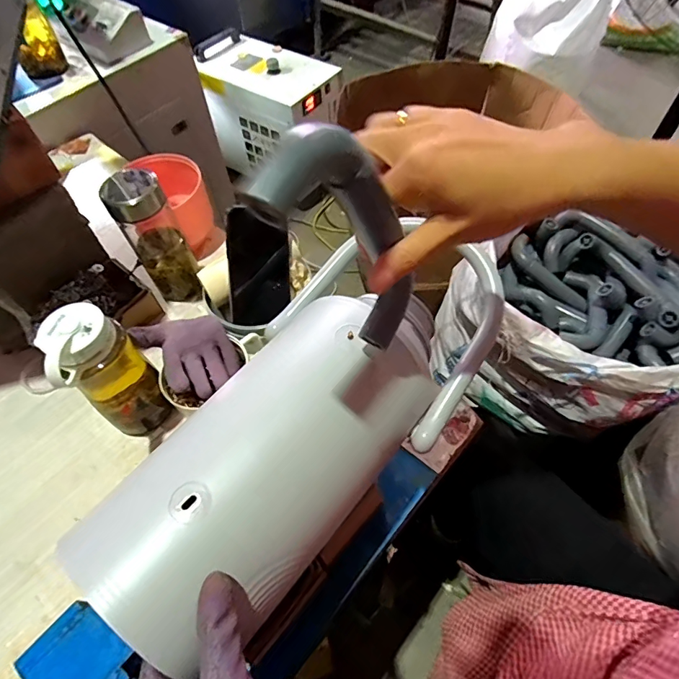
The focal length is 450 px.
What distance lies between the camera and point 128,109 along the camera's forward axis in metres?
1.117

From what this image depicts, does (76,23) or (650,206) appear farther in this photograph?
(76,23)

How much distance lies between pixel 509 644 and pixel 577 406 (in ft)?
1.151

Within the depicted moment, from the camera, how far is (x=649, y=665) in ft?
0.942

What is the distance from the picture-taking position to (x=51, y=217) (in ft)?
1.955

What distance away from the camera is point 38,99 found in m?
0.918

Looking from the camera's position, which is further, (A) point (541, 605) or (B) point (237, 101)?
(B) point (237, 101)

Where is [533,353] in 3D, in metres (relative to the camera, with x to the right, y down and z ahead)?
(0.289, 0.021, 0.665)

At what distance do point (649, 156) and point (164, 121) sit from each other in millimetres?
1220

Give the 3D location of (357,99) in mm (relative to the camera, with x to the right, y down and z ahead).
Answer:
(52, -680, 1261)

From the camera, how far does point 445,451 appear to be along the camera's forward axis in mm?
554

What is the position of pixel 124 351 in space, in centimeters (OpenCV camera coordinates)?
(-24.3, 1.3, 50.4)

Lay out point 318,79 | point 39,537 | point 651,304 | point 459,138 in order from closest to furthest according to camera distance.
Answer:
1. point 459,138
2. point 39,537
3. point 651,304
4. point 318,79

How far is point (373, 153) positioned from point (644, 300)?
57.6 cm

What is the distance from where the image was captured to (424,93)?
4.180 ft

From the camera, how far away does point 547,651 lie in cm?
48.3

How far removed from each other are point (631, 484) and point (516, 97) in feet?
3.681

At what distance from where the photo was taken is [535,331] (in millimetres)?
660

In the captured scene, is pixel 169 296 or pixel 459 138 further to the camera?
pixel 169 296

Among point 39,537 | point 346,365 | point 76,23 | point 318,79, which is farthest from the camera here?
point 318,79

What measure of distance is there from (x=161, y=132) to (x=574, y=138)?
3.960 ft

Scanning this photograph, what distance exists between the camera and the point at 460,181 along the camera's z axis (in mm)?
259

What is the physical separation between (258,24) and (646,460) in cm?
246.8
